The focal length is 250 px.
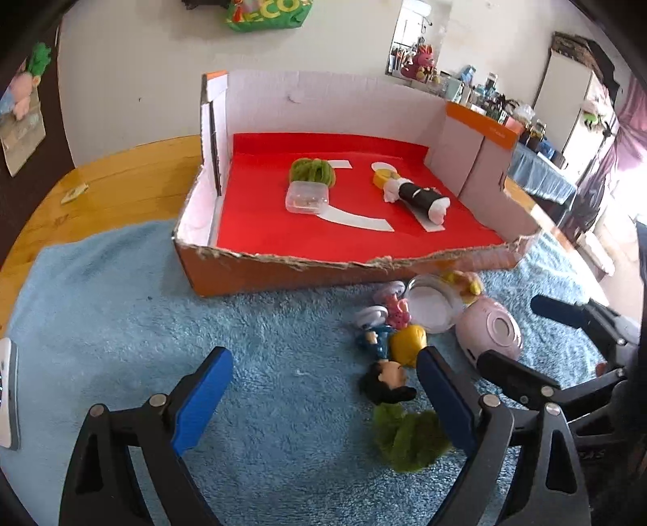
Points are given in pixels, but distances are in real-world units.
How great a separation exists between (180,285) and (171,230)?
0.196ft

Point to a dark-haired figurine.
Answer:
(384, 382)

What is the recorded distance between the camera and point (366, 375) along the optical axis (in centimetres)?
12.0

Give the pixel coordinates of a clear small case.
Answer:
[307,198]

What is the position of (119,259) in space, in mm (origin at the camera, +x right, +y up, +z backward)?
(-156, 16, -142)

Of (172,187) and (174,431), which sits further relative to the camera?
(172,187)

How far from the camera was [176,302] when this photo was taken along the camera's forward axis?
131mm

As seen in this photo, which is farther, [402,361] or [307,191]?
[307,191]

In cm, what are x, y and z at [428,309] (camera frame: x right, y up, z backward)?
(6.6, -1.8, -14.8)

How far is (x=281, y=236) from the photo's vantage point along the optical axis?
0.558 feet

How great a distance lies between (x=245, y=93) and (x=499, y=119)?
1.364m

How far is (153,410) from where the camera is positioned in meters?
0.060

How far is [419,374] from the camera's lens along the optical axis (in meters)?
0.104

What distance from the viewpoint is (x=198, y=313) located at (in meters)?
0.129

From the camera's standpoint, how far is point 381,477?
3.49 inches

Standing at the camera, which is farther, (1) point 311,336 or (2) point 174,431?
(1) point 311,336

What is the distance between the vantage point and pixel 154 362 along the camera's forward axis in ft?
0.349

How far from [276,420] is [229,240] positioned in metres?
0.119

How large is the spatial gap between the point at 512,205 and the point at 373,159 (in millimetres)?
175
